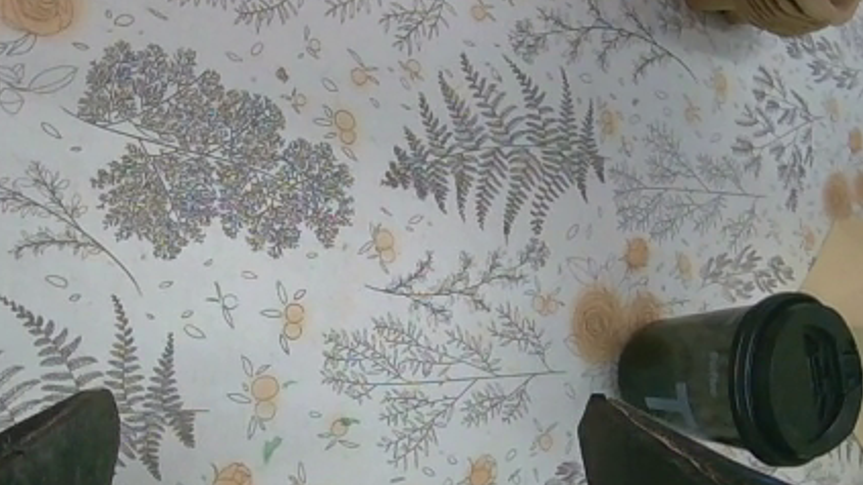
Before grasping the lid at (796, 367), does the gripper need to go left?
No.
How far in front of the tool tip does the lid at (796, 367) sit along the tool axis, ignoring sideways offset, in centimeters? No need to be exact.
15 centimeters.
